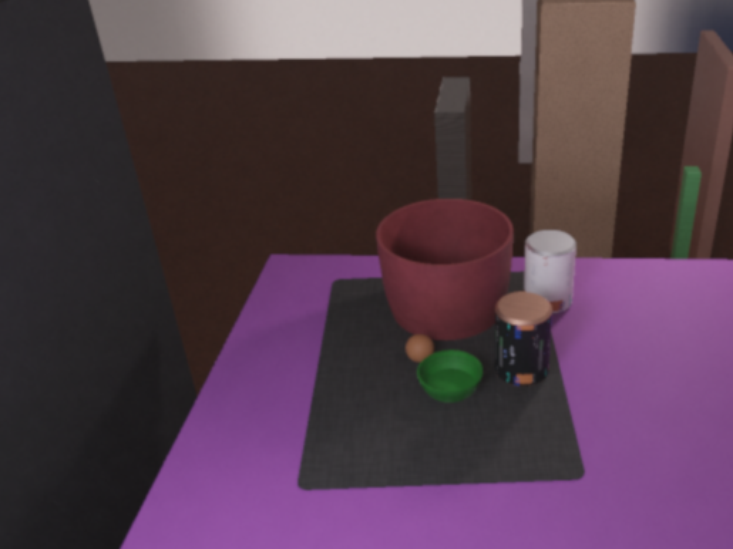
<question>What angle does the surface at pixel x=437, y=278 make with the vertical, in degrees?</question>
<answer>1°.</answer>
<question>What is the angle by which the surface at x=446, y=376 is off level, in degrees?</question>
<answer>2°.</answer>
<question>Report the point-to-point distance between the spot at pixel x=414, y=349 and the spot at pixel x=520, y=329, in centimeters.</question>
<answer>16.4 cm.</answer>
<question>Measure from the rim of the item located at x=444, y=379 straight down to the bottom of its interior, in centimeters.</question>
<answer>2.4 cm.</answer>
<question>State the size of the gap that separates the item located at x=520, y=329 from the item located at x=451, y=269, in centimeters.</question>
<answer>5.2 cm.</answer>
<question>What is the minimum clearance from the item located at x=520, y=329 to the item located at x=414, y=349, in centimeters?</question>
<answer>8.7 cm.</answer>
